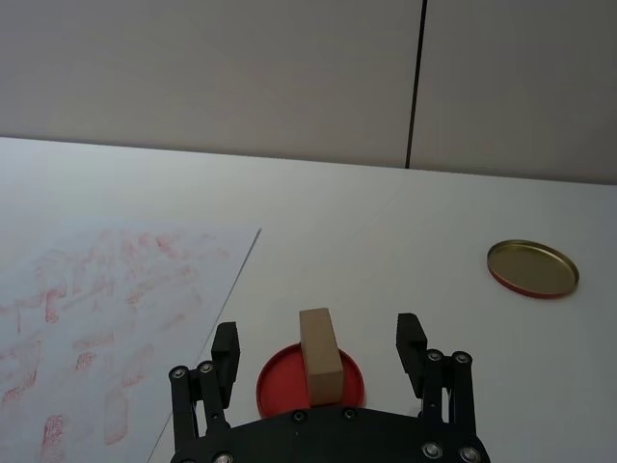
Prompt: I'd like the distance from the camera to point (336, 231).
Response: ~364 mm

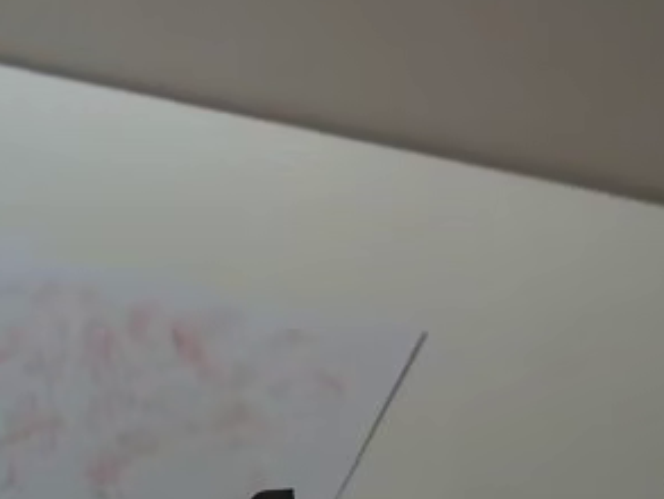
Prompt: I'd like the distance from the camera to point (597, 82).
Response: ~434 mm

